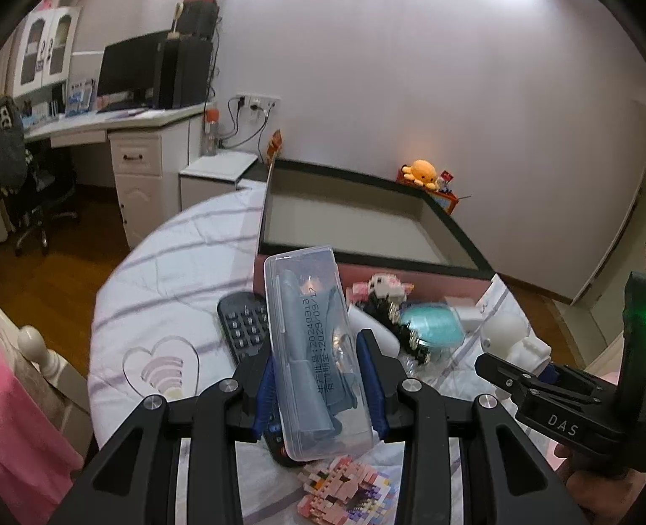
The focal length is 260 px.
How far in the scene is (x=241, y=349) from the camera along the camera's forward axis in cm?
18.0

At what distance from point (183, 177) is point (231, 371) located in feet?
3.821

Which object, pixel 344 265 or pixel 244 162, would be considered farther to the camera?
pixel 244 162

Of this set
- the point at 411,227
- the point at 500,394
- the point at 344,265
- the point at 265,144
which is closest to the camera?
the point at 500,394

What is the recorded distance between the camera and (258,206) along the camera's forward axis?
36.9cm

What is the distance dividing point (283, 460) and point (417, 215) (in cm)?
44.3

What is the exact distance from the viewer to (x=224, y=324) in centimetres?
19.4

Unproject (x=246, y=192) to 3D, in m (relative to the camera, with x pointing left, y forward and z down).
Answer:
(0.123, 0.395, -0.113)

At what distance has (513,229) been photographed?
1.566 m

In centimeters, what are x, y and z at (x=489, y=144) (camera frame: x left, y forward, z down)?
(-102.2, 123.2, -72.8)

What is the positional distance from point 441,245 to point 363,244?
5.59 inches

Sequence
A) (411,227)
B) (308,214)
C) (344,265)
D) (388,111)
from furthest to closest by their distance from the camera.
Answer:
(388,111)
(411,227)
(308,214)
(344,265)

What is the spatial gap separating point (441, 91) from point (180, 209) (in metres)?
1.528

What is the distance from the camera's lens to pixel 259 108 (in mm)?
1191

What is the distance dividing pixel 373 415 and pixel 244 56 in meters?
1.533

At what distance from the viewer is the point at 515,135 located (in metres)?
1.155

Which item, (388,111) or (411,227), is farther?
(388,111)

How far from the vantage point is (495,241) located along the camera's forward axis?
1645 mm

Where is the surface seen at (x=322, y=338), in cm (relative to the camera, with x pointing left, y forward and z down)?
(0.0, 10.4, 3.1)

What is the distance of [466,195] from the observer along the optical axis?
1.458 metres

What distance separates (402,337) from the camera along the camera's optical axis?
203mm

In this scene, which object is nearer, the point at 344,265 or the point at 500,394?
the point at 500,394

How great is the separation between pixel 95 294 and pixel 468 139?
216.1cm
